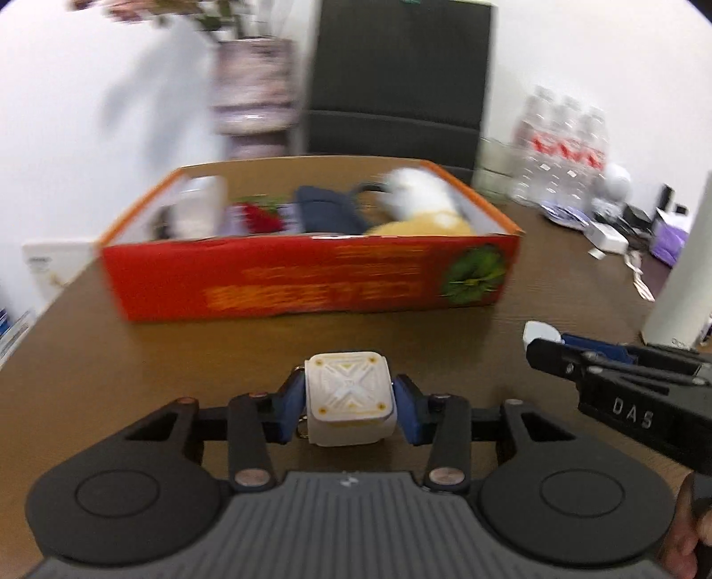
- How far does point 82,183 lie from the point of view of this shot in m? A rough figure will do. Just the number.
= 0.57
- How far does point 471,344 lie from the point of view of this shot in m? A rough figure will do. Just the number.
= 0.24
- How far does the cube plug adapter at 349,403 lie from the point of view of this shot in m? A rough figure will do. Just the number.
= 0.13
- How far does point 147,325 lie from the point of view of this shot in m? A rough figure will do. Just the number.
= 0.23
